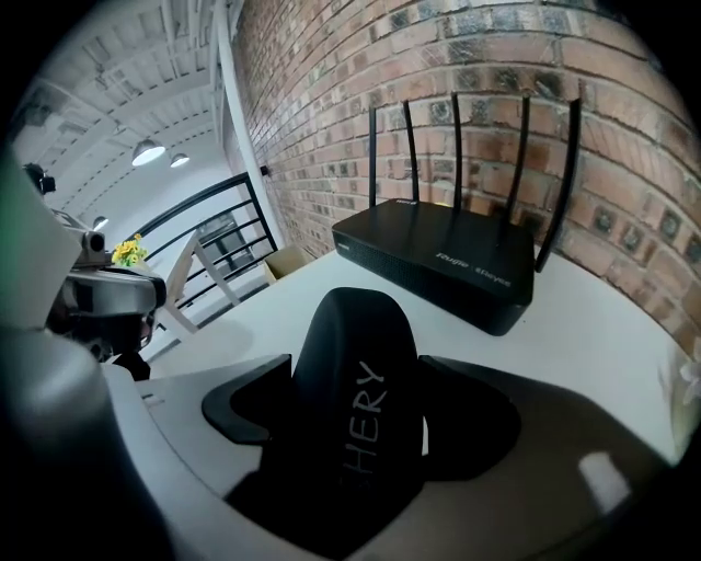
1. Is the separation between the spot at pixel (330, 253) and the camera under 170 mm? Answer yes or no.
No
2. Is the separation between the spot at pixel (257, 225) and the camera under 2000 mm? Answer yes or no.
Yes
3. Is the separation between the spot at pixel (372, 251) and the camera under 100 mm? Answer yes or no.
No
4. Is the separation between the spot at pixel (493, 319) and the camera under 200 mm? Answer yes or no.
Yes
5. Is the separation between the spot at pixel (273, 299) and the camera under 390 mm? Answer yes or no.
Yes
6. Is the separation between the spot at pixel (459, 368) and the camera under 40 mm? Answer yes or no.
No
